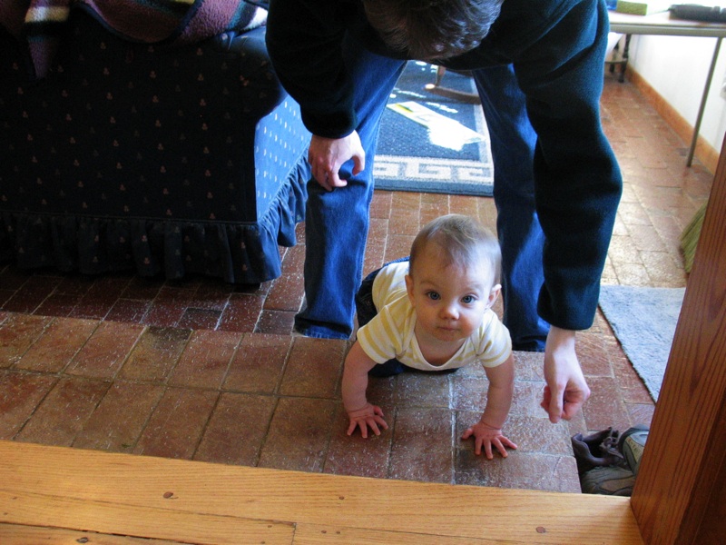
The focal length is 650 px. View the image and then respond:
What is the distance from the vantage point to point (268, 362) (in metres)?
1.31

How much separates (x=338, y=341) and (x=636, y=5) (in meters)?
1.77

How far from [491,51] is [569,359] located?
0.48 meters

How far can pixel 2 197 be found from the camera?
2020 millimetres

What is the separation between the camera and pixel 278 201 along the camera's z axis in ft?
7.05

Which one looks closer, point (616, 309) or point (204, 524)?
point (204, 524)

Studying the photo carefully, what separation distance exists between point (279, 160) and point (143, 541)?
1467mm

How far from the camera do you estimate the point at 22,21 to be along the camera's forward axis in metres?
1.65

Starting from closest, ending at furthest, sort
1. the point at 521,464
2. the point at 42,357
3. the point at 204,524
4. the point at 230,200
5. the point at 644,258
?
the point at 204,524 → the point at 521,464 → the point at 42,357 → the point at 230,200 → the point at 644,258

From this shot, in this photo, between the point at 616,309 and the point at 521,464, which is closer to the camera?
the point at 521,464

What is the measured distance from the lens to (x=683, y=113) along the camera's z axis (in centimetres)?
333

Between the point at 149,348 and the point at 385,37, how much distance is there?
0.83 metres

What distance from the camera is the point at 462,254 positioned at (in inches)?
40.8

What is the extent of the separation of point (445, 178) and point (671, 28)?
1.00 meters

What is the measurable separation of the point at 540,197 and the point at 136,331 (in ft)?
2.88

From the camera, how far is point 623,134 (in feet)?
10.9

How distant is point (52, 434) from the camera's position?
3.71ft

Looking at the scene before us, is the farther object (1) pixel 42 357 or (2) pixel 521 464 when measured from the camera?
(1) pixel 42 357

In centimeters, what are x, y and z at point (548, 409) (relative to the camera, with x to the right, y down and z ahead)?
(29, 21, 102)

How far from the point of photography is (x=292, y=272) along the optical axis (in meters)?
2.21

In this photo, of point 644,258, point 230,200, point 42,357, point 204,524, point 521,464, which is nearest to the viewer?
point 204,524

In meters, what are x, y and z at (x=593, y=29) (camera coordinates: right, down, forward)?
(0.32, -0.34, 0.91)

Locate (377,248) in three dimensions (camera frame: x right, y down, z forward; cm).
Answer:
(5, -9, 231)
